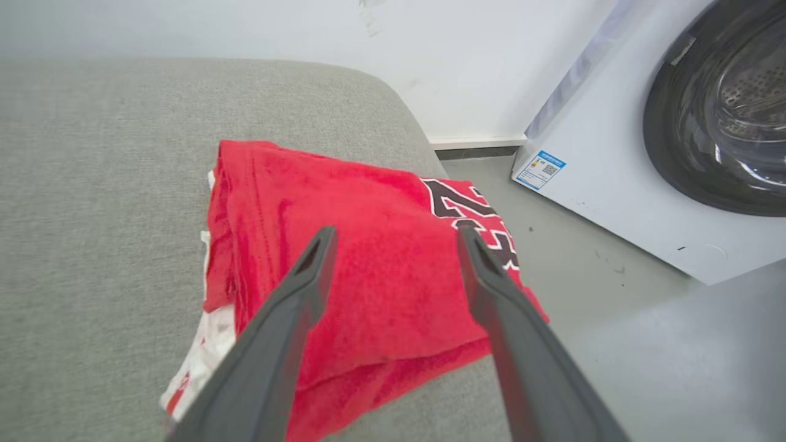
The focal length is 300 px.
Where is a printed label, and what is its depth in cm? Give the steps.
Position in the image: (544, 166)
Endpoints: (526, 184), (553, 156)
Apparent size = √((553 - 526)² + (184 - 156)²) = 39 px
Physical size ≈ 9.9 cm
Distance = focal length × physical size / apparent size = 300 × 9.9 / 39 = 76.2 cm
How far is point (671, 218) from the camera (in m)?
0.755
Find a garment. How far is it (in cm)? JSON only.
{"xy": [396, 333], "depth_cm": 16.2}
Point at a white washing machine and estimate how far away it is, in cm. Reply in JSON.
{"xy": [653, 152], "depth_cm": 62.8}
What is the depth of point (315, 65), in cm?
34.8
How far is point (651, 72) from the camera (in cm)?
53.8
